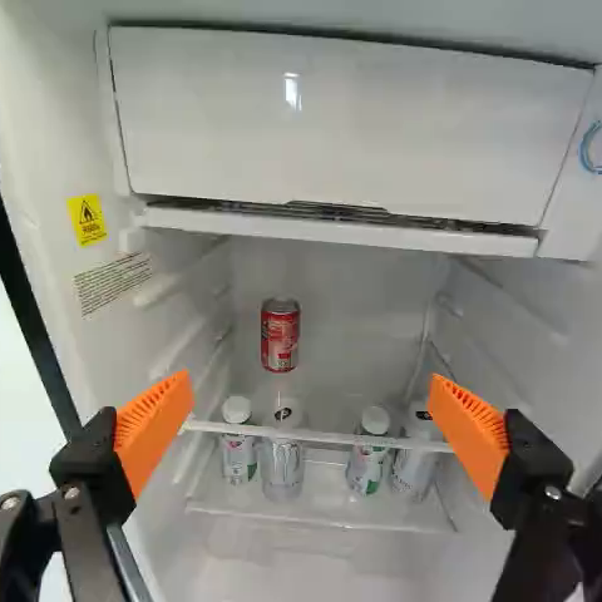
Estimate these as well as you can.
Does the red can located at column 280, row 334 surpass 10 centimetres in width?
no
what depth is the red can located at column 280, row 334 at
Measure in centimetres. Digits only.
42.8
